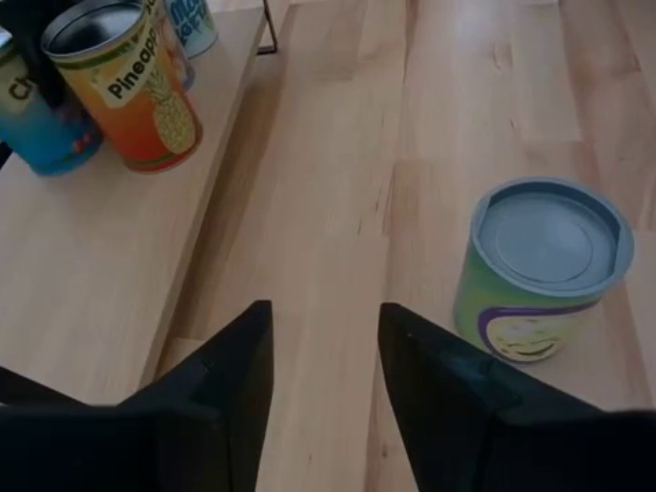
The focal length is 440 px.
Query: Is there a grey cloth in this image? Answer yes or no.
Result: No.
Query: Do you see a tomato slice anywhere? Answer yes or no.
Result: No.
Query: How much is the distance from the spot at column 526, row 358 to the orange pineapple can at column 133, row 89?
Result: Approximately 28.0cm.
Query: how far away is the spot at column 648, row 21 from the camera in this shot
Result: Approximately 40.7cm.
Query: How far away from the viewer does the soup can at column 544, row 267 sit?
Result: Approximately 20.4cm.
